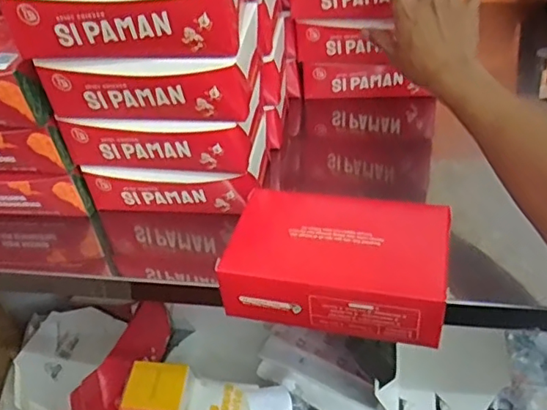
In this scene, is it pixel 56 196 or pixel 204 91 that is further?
pixel 56 196

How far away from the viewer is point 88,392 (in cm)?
101.2

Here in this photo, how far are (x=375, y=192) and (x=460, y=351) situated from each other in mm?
329

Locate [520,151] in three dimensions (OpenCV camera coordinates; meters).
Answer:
(0.195, -0.042, 0.444)

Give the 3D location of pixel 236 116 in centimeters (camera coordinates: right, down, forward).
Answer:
(-3.3, -7.8, 49.4)

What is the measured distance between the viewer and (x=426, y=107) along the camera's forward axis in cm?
74.6

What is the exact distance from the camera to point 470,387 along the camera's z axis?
0.928m

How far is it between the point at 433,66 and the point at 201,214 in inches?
10.97

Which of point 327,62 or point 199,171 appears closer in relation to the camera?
point 199,171

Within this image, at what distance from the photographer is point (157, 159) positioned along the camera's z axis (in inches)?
21.15

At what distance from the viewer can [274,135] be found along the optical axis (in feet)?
2.195

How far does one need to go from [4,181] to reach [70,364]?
0.678 metres

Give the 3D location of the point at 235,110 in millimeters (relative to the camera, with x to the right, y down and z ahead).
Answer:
(-33, -82, 489)

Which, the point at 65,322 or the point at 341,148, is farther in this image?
the point at 65,322

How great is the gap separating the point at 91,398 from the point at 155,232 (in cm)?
53.8

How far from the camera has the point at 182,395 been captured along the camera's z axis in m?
0.892

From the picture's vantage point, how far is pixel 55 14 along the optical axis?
1.395 feet

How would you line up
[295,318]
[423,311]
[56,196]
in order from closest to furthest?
[423,311] < [295,318] < [56,196]

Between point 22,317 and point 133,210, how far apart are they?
2.436ft

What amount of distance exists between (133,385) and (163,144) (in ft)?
1.653

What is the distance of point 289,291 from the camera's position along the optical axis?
0.441 metres

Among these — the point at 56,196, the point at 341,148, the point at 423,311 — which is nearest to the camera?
the point at 423,311

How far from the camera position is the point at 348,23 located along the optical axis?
66.1cm
